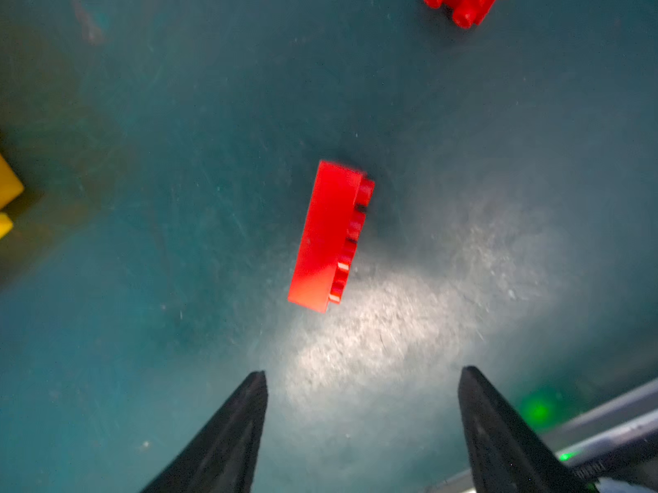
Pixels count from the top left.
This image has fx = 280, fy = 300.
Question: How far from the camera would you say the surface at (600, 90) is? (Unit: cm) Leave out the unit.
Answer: 11.2

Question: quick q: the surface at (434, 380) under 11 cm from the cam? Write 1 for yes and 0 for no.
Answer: 0

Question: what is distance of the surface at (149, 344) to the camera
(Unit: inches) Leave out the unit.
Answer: 7.8

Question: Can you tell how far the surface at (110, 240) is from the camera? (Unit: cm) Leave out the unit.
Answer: 18.4

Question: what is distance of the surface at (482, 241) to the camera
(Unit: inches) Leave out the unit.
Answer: 5.5

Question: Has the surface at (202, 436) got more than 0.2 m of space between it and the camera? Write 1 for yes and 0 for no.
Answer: 0

